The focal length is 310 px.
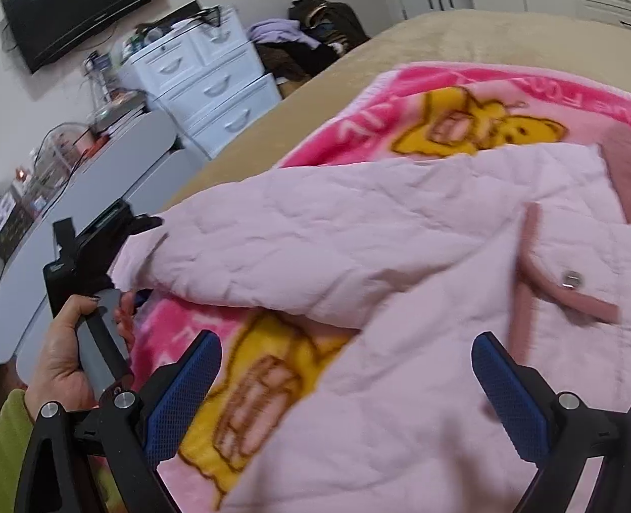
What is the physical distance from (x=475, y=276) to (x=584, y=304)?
80mm

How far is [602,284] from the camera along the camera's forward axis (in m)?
0.129

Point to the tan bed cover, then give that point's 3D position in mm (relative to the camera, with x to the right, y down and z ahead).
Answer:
(476,33), at (462, -673, 655)

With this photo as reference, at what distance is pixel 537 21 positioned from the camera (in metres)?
0.652

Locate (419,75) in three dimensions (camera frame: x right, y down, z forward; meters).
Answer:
(0.182, -0.329, 0.471)

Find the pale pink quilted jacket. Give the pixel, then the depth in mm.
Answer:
(430, 270), 205 mm

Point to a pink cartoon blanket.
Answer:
(450,119)

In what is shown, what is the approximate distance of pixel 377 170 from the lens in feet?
0.952

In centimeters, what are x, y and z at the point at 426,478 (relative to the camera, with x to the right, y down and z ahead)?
(5.7, 12.3, 13.0)

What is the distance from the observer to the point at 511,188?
0.223 m

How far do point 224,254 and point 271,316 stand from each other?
7.6 cm

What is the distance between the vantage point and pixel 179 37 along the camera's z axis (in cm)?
94.7

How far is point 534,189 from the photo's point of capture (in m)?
0.212

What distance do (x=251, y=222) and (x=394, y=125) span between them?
0.754ft

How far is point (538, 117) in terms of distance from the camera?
0.301m

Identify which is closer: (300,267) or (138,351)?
(300,267)

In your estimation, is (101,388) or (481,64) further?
(481,64)

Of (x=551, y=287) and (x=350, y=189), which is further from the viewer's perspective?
(x=350, y=189)

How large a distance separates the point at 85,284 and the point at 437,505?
1.067 ft

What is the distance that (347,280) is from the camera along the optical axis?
21.5 centimetres
